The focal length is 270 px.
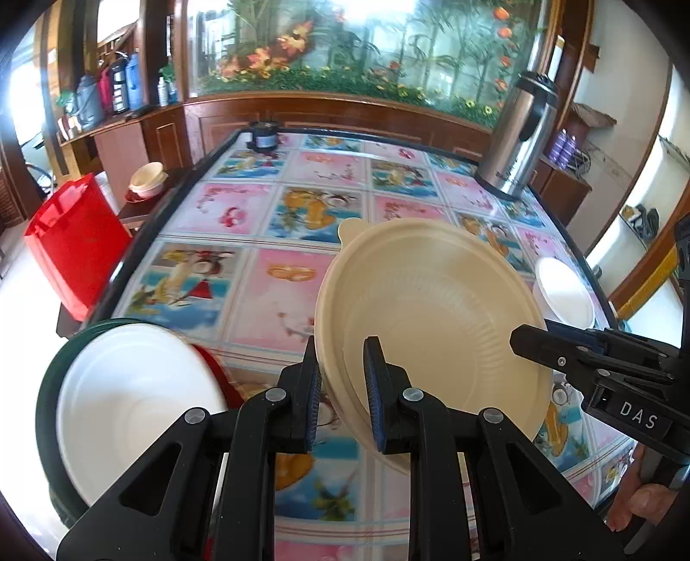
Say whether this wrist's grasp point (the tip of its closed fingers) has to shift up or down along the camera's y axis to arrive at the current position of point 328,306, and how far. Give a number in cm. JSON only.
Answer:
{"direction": "up", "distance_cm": 2.5}

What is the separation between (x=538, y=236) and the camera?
42.7 cm

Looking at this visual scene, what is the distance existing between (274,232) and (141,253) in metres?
0.190

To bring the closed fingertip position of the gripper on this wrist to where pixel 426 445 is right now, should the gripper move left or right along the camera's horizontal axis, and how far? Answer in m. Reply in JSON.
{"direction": "right", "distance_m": 0.022}

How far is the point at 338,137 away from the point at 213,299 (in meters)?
0.487

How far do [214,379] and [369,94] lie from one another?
1297 millimetres

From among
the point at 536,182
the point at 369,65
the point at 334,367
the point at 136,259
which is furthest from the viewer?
the point at 536,182

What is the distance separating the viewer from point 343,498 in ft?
0.510

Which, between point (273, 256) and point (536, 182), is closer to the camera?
point (273, 256)

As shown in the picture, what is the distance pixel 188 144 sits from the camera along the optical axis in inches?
43.91

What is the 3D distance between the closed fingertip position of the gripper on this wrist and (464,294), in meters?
0.096

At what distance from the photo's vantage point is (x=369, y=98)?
101.4cm

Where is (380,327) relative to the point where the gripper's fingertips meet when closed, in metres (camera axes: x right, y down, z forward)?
(0.023, -0.008, 0.024)

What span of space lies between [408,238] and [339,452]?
16.9 cm

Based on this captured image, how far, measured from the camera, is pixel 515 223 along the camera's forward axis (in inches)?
17.34

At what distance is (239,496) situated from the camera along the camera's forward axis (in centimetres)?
4.1

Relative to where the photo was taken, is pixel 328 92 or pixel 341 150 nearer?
pixel 341 150

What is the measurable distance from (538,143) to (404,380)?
569 mm

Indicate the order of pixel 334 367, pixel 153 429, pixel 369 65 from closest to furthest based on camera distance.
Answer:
pixel 334 367
pixel 153 429
pixel 369 65

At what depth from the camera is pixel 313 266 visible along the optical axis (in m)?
0.301

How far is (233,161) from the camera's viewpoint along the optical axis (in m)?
0.450

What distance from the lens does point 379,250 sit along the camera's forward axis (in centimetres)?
14.3

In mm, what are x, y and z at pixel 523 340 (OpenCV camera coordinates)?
(107, 34, 128)

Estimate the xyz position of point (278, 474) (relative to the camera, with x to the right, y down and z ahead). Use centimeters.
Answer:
(-4.9, 14.9, 16.3)

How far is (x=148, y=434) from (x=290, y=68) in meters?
1.360

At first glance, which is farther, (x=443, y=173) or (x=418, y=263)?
(x=443, y=173)

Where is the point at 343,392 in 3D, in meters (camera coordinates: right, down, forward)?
(0.000, 0.042, 0.095)
